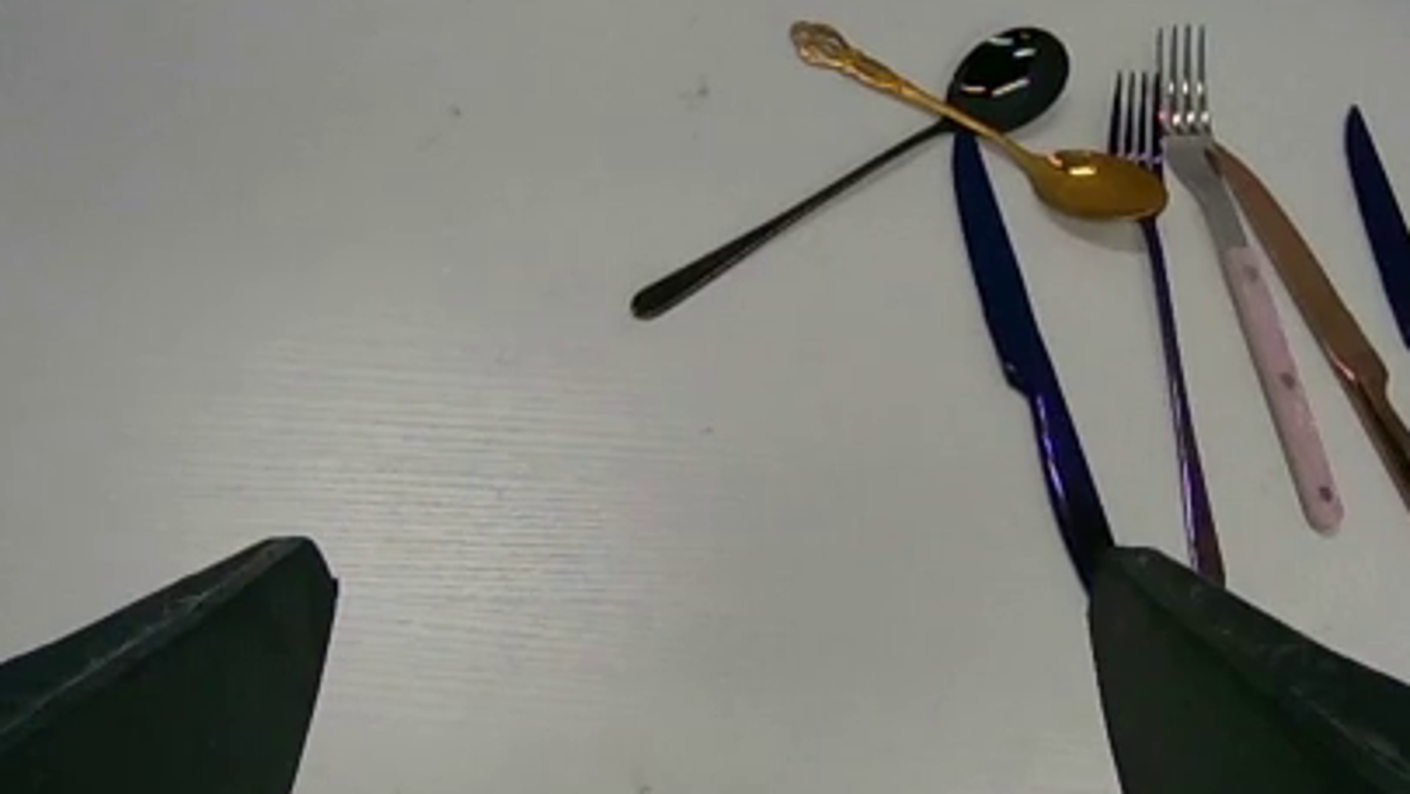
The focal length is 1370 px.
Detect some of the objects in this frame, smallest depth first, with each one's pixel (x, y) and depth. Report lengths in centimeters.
- dark blue knife: [1025, 360]; 50.5 cm
- gold spoon: [1074, 182]; 52.7 cm
- black spoon: [1014, 74]; 53.7 cm
- purple fork: [1136, 134]; 55.2 cm

